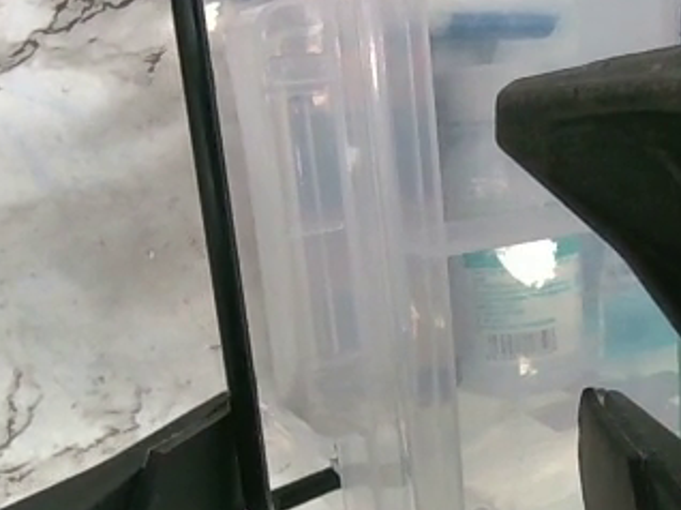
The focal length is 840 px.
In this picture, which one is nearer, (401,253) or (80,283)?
(401,253)

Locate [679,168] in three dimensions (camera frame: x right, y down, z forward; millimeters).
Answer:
(40, -10, 95)

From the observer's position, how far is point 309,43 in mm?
130

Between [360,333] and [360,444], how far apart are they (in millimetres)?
20

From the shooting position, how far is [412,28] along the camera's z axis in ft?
0.415

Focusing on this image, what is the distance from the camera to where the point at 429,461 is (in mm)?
137

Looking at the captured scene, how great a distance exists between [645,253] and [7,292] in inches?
6.96

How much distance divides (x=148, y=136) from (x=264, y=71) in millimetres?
116

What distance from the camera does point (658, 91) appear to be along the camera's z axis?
89 mm

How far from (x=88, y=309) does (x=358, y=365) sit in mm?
128

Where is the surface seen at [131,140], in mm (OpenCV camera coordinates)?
(-56, -31, 241)

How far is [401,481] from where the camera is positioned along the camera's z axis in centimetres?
13.7

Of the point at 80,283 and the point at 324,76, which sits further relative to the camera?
the point at 80,283

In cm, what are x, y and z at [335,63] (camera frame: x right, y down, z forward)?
(0.0, -2.8, 12.8)

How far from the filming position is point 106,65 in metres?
0.237

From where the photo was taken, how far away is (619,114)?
0.323ft

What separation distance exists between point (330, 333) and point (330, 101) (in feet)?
0.119

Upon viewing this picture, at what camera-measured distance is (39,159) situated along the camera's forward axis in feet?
0.764

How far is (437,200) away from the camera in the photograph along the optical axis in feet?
0.430

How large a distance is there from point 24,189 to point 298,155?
12.4 cm
